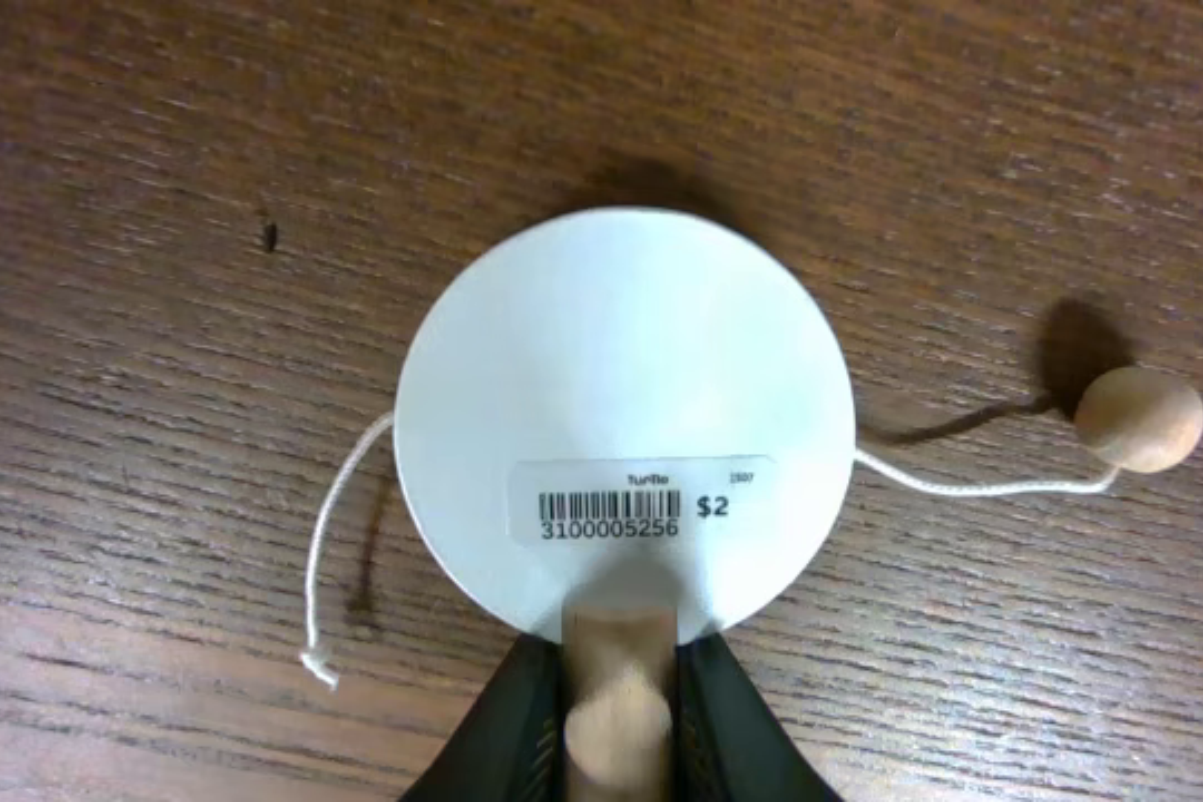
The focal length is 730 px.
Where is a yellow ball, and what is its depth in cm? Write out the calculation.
Position in the image: (1141, 415)
Opposite edges: (1124, 466), (1155, 373)
Size in pixels = √((1155 − 1124)² + (466 − 373)²) = 98 px
Actual size ≈ 1.2 cm
Distance = focal length × actual size / size in pixels = 730 × 1.2 / 98 = 8.9 cm
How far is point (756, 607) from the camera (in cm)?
8.5
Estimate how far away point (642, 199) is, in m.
0.08
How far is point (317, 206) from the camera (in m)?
0.09
